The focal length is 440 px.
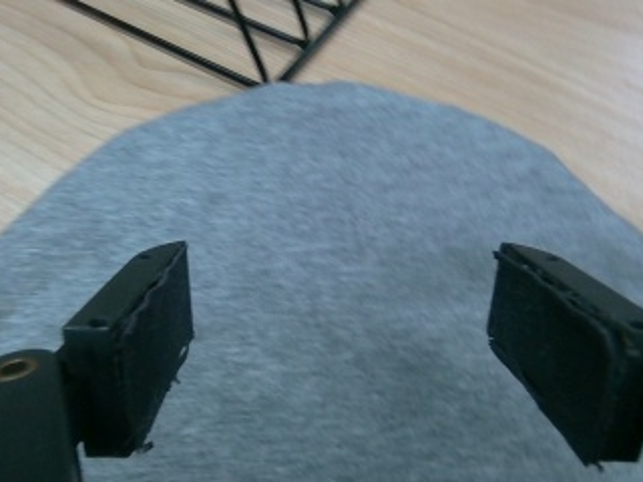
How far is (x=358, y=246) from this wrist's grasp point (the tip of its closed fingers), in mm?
36

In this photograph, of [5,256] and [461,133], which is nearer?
[5,256]

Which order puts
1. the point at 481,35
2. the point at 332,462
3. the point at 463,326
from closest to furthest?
the point at 332,462 → the point at 463,326 → the point at 481,35

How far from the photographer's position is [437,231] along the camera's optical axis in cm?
15.0

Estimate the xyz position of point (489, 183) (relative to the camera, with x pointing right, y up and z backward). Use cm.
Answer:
(6.0, 2.1, -15.9)

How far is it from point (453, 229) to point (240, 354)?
8.1cm

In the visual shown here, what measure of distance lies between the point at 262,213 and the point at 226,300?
0.108 feet

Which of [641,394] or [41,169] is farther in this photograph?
[41,169]

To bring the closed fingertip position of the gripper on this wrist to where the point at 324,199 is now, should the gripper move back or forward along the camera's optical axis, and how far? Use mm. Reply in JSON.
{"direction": "forward", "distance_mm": 42}

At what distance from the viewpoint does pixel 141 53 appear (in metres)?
0.19

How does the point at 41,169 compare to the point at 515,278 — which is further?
the point at 41,169

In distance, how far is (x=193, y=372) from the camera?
0.12 m

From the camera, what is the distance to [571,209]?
15.3 cm

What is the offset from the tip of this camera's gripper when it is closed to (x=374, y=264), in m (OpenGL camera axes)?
(0.013, -0.001, -0.032)

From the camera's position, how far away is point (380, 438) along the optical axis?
0.394ft

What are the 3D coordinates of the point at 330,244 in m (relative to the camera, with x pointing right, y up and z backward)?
(0.003, -0.001, -0.147)

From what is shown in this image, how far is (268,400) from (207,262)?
4.7 centimetres

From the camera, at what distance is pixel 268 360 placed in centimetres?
12.8

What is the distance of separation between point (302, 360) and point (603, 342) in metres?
0.08

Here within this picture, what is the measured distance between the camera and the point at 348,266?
143 mm

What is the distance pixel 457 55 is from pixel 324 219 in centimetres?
11.3

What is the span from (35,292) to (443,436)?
0.13 m

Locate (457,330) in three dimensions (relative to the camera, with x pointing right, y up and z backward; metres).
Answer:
(0.041, -0.027, -0.136)

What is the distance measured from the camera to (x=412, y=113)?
6.86 inches

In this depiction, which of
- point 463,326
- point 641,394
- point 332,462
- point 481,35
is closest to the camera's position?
point 641,394

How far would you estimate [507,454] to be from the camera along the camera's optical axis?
0.12m

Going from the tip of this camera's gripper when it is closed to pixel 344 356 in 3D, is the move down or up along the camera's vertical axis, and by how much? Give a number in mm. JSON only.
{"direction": "down", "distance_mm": 28}
